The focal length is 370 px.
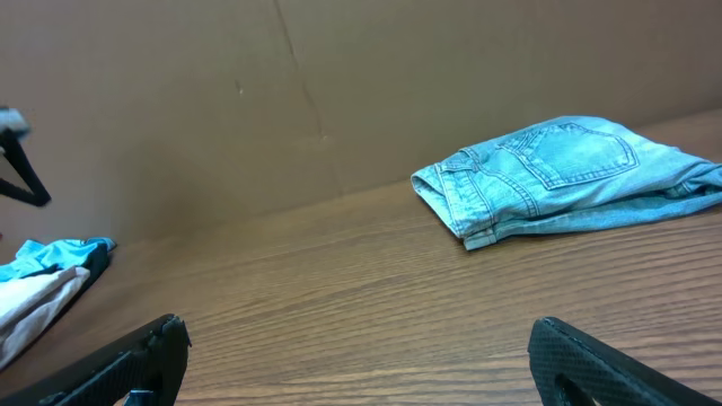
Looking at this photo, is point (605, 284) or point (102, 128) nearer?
point (605, 284)

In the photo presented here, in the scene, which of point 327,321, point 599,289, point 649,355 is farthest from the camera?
point 327,321

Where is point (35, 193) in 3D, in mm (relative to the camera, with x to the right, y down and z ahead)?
(-321, -8, 361)

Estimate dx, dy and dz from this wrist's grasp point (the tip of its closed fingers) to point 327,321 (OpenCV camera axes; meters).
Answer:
(-0.031, 0.089, 0.281)

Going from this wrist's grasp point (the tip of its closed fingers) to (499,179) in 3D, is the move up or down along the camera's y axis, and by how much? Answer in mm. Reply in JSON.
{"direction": "up", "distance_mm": 59}

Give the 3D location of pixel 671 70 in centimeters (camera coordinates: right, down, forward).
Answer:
(45.6, -19.0, 52.7)

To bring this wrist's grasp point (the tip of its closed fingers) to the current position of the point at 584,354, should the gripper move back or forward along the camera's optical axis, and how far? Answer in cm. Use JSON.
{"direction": "back", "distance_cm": 2.2}

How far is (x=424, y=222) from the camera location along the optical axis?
49.3 cm

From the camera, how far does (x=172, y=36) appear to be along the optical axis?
1.756ft

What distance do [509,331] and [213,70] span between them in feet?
1.738

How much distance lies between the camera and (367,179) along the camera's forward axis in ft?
2.096

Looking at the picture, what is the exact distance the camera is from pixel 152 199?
0.687m

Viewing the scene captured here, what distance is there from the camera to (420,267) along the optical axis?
1.353 feet

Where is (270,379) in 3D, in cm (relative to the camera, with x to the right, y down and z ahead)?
(-8.0, 16.2, 33.2)

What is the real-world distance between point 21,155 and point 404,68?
1.534 ft

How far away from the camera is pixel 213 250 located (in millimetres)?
609

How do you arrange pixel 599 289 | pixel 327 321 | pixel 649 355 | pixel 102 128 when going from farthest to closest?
pixel 102 128, pixel 327 321, pixel 599 289, pixel 649 355

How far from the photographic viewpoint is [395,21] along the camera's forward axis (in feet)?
1.680

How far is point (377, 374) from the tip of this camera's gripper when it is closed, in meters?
0.235

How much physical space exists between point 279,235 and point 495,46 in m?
0.431

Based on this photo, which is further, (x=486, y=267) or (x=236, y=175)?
(x=236, y=175)

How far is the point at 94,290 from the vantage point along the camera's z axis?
0.605m

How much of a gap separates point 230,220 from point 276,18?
370 mm

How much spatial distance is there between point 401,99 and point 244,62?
0.244 m

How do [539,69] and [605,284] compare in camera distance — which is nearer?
[605,284]

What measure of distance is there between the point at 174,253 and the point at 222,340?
1.016ft

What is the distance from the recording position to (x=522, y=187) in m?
0.393
